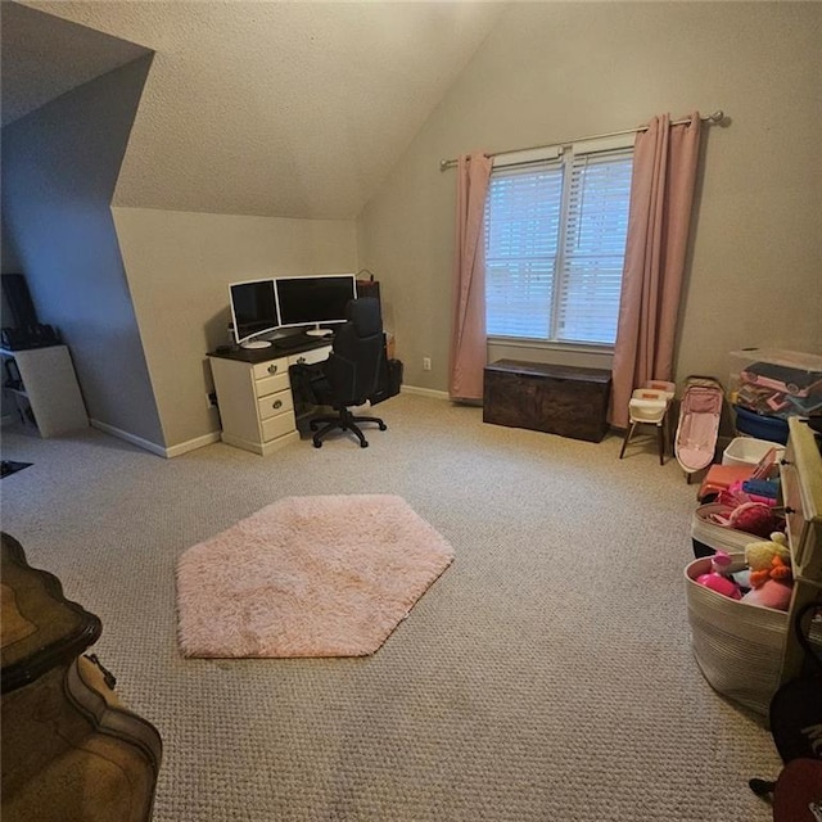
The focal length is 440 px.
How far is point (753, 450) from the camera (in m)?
2.31
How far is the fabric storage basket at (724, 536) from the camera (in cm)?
157.4
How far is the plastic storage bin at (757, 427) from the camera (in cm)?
245.9
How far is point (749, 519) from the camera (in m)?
1.51
